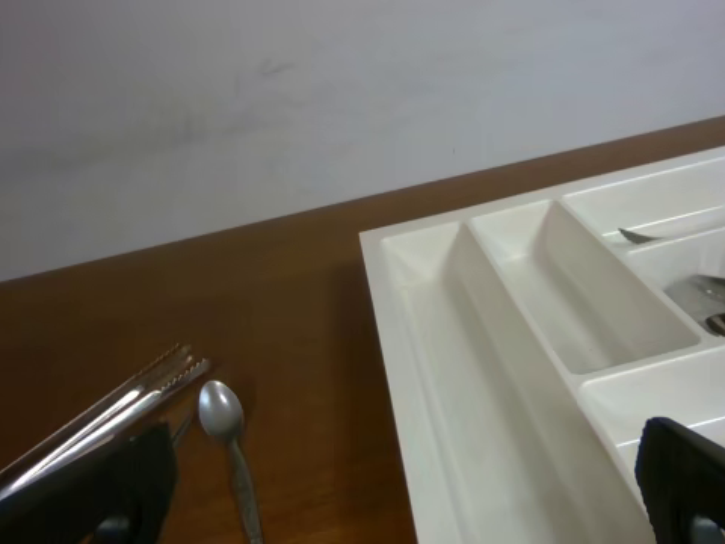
The depth of the spot at (330, 151) is 60 cm.
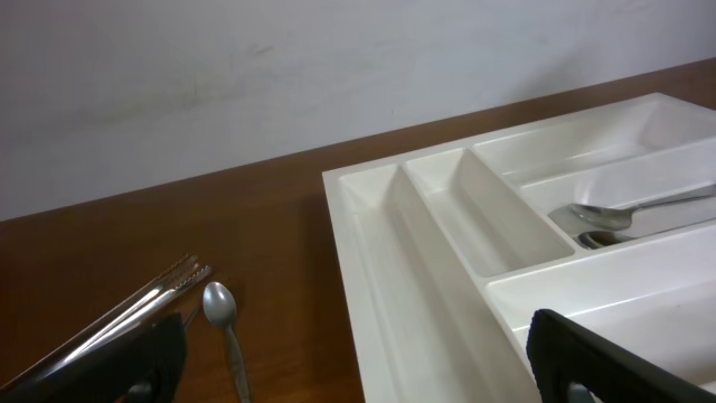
The depth of the spot at (302, 234) is 42 cm.
